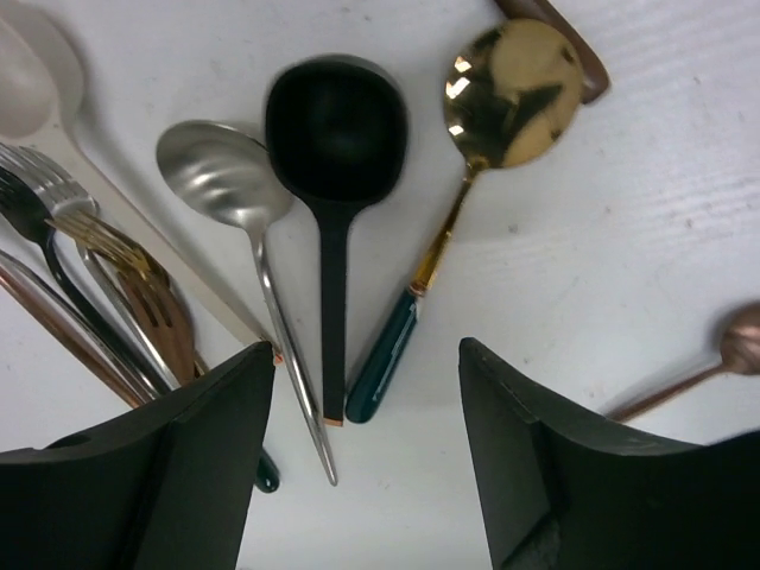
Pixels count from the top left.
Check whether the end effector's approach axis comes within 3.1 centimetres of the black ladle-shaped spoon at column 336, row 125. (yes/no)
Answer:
No.
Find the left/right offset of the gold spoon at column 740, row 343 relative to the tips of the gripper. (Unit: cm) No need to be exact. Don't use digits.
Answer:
Fourteen centimetres right.
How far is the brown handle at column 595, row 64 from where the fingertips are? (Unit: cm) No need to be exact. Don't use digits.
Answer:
Eleven centimetres.
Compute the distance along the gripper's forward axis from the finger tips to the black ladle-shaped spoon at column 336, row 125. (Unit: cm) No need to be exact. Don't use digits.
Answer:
Five centimetres.
